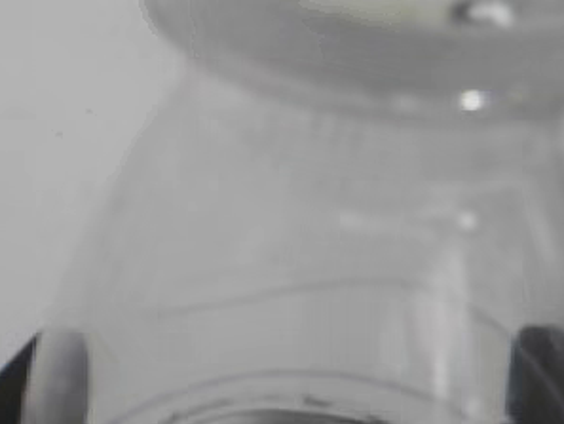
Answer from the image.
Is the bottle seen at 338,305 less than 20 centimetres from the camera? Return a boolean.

False

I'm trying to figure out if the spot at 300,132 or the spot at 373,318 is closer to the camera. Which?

The spot at 373,318

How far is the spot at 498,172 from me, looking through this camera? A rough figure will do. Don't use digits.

Thirty-seven centimetres

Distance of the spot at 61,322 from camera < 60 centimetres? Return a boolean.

True

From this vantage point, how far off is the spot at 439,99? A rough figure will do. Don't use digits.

Forty centimetres

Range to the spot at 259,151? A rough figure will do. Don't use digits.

Thirty-six centimetres

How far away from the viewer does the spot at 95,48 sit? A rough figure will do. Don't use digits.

Forty-two centimetres

